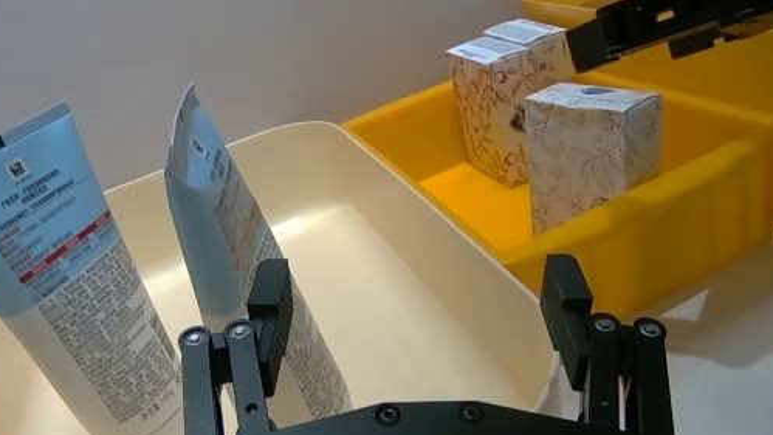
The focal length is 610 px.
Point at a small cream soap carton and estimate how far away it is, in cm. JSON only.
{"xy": [592, 137], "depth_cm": 30.2}
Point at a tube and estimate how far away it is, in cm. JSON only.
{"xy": [17, 209], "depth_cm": 24.6}
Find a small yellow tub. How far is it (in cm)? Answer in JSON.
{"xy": [688, 220], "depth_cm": 29.5}
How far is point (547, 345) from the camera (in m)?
0.222
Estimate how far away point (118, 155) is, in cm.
44.0
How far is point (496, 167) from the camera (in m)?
0.457
